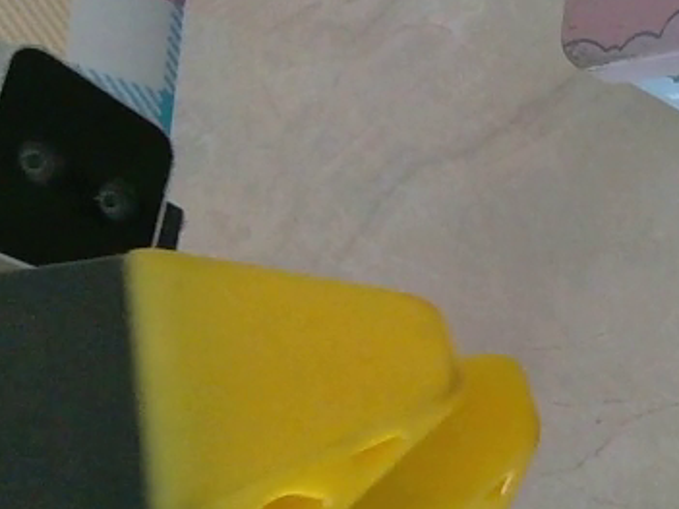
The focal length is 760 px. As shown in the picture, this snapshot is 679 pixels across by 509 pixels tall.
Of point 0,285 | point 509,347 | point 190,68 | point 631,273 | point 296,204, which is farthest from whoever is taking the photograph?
point 190,68

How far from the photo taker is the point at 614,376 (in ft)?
0.888

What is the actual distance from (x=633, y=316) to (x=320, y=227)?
22.7 cm

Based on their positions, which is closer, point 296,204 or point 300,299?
point 300,299

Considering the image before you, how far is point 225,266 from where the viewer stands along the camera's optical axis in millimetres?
92

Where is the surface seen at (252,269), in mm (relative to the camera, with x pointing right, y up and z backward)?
(-10, -2, -93)

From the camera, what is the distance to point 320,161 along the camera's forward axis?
1.543 ft

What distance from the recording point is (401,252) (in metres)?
0.390

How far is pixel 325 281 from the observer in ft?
0.314

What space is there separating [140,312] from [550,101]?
0.269 m

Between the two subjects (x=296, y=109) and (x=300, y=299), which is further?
(x=296, y=109)

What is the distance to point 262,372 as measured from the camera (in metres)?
0.085

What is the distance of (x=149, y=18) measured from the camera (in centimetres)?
76.0

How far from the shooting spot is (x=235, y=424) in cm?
8.1

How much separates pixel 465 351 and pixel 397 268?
0.224 ft

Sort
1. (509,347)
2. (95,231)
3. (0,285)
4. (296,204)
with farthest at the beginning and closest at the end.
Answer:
(296,204), (509,347), (95,231), (0,285)

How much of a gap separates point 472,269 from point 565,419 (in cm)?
8.6

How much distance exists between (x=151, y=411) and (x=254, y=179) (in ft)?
1.529

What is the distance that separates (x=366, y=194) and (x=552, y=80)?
0.133 metres

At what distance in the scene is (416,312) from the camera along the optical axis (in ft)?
0.314

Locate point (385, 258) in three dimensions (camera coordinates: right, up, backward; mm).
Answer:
(25, -2, -400)

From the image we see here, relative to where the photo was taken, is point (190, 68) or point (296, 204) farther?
point (190, 68)

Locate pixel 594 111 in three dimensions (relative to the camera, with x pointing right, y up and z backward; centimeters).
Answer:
(10.2, 5.7, -30.0)
